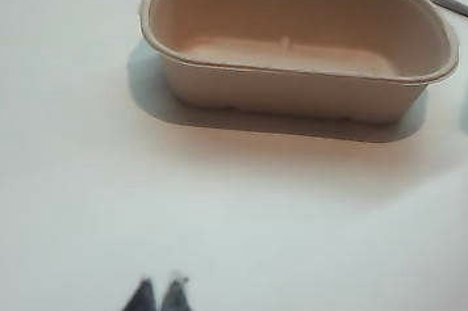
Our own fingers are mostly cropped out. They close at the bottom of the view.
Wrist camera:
How far do I need to slide sideways to line up with the white container near column 249, row 41? In centimetres, please. No need to be exact. Use signs: + is left.
-3

What's the approach-axis offset to the white container near column 249, row 41 from the fingertips? In centimetres, please. No need to be exact.
31

